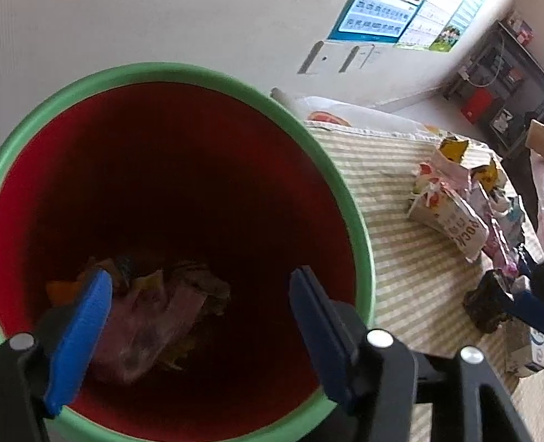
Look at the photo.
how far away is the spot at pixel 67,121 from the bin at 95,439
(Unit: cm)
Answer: 18.5 cm
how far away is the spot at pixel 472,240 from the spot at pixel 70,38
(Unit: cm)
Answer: 47.3 cm
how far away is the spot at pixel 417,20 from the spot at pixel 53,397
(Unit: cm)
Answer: 112.8 cm
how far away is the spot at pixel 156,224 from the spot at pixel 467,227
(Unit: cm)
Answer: 31.6 cm
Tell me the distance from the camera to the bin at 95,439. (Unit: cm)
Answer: 10.3 cm
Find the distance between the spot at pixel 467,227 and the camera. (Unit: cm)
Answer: 29.9 cm
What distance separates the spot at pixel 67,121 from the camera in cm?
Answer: 18.1 cm
